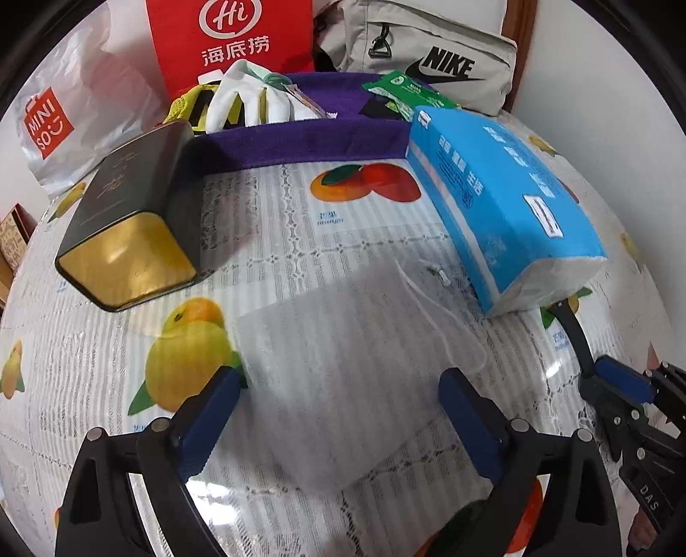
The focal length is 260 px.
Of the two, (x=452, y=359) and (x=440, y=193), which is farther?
(x=440, y=193)

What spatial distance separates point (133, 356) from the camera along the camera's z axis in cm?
11.4

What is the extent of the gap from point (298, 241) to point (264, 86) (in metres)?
0.171

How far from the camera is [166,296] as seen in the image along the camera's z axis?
13.5 centimetres

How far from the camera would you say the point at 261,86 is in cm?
18.0

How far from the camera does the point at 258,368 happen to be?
116 millimetres

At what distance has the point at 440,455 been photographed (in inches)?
3.81

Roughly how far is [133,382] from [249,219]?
0.416 ft

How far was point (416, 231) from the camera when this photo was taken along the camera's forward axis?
0.163 meters

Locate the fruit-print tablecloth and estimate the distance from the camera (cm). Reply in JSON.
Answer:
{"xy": [300, 223], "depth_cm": 16.3}

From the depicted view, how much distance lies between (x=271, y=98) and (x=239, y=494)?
282mm

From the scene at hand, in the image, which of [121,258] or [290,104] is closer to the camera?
[121,258]

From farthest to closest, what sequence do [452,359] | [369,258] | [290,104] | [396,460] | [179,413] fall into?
[290,104], [369,258], [452,359], [396,460], [179,413]

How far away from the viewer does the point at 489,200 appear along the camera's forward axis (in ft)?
0.354

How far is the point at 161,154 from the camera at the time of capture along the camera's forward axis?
108mm

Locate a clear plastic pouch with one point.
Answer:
(343,377)

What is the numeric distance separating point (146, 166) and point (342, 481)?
184mm

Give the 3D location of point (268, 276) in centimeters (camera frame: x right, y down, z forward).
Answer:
(-3.9, -1.2, 14.2)

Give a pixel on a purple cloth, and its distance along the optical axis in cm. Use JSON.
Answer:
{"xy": [308, 142], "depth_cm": 18.3}

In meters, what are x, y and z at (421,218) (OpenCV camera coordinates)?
(0.057, -0.054, 0.170)
